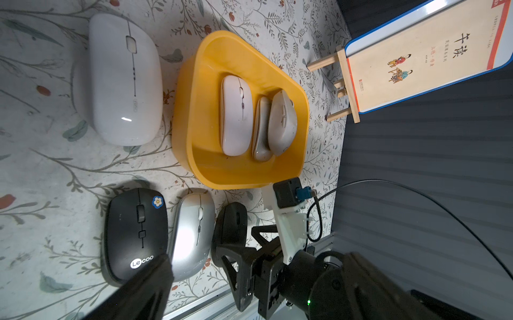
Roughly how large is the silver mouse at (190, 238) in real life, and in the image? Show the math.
Actual size ~ 11.0 cm
Opposite edges: (183, 279), (199, 193)
Size in pixels = sqrt((199 - 183)**2 + (279 - 193)**2) = 87 px
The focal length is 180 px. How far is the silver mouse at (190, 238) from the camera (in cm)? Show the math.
Depth = focal length * actual size / size in pixels = 180 * 11.0 / 87 = 22.8 cm
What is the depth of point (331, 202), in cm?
67.5
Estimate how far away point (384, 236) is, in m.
0.64
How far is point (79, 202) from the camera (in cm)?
16.5
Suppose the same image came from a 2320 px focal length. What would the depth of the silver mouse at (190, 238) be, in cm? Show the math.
Depth = focal length * actual size / size in pixels = 2320 * 11.0 / 87 = 293.3 cm
